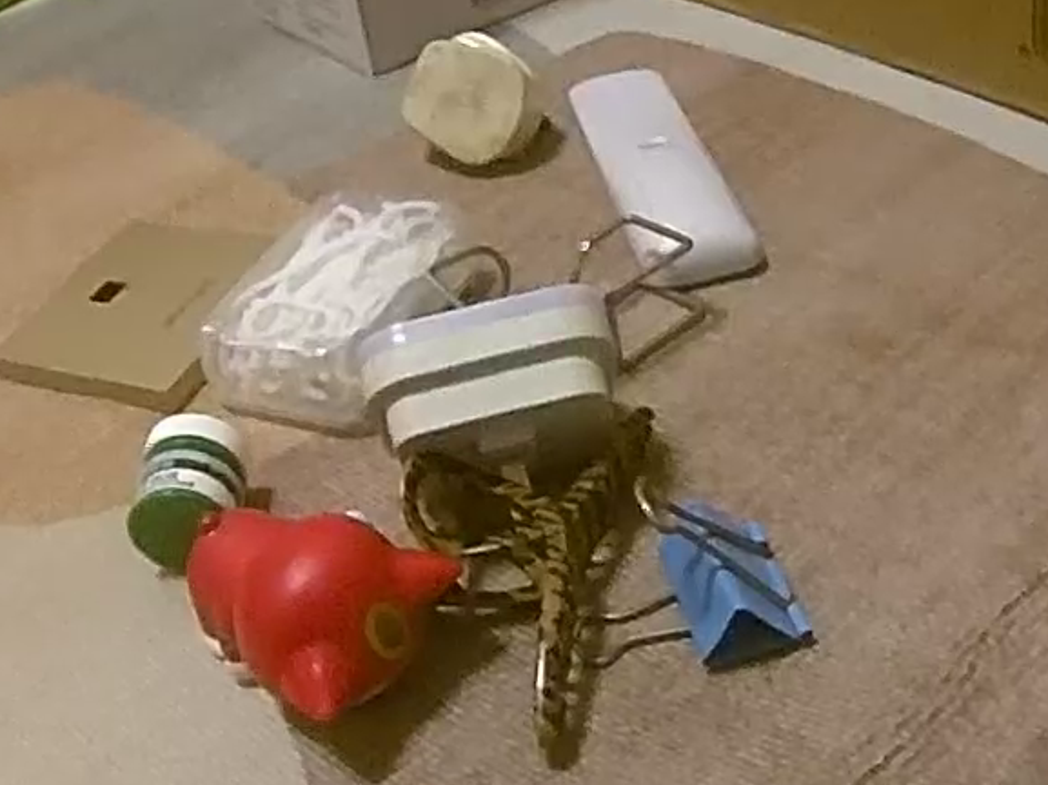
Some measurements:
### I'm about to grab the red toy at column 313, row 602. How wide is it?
44 millimeters.

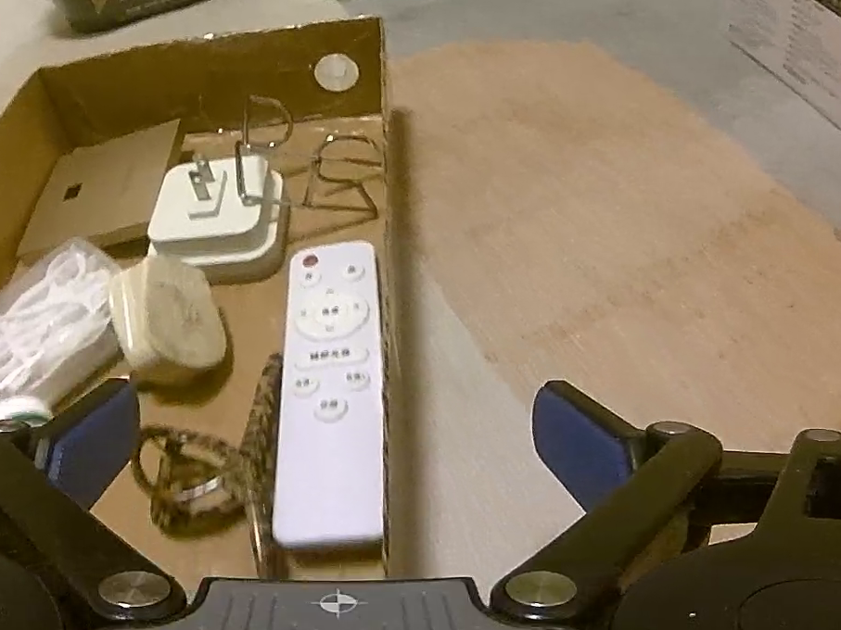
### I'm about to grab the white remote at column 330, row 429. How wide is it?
38 millimeters.

